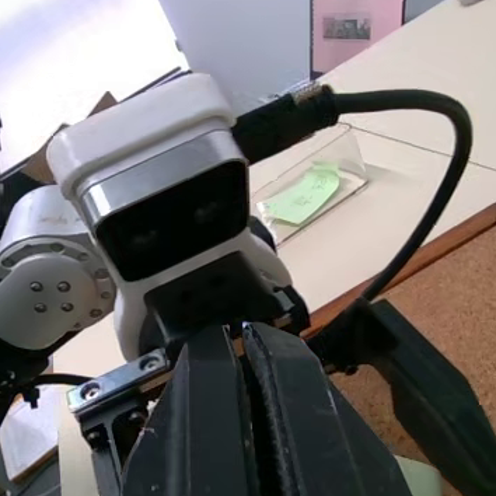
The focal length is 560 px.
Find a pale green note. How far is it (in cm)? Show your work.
Position in the image: (294, 205)
Edge pixels: (276, 217), (337, 170)
Span in the image = √((337 - 276)² + (217 - 170)²) = 77 px
Physical span ≈ 6.9 cm
Depth = focal length × physical span / span in the image = 560 × 6.9 / 77 = 50.2 cm
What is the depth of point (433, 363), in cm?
15.6
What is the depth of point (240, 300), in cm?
15.9
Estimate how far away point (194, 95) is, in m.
0.130
